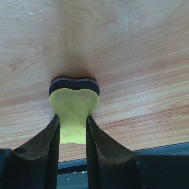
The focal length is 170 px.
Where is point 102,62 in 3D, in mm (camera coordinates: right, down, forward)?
(6, -24, 128)

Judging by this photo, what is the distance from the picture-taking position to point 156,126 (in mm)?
190

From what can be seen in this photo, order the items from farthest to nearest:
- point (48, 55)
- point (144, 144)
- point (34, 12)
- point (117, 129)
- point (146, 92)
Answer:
point (144, 144), point (117, 129), point (146, 92), point (48, 55), point (34, 12)

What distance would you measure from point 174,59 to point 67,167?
20.8cm

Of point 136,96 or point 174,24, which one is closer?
point 174,24

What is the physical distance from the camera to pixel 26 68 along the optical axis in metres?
0.125

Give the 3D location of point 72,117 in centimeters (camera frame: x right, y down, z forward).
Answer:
(-1.8, 1.9, 13.6)

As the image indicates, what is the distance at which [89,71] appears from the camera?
13.3 cm

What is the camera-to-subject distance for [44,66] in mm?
126

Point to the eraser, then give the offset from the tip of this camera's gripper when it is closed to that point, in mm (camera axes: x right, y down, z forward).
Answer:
[74,104], offset (3, -13, -18)

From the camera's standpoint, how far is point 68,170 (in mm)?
258

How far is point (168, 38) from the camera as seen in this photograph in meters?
0.120

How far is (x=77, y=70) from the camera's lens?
0.131m

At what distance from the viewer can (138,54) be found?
127 millimetres

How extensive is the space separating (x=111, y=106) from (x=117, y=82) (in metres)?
0.029

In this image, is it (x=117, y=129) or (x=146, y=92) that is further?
(x=117, y=129)

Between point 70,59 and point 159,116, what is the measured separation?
0.109 meters

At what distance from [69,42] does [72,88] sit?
32mm
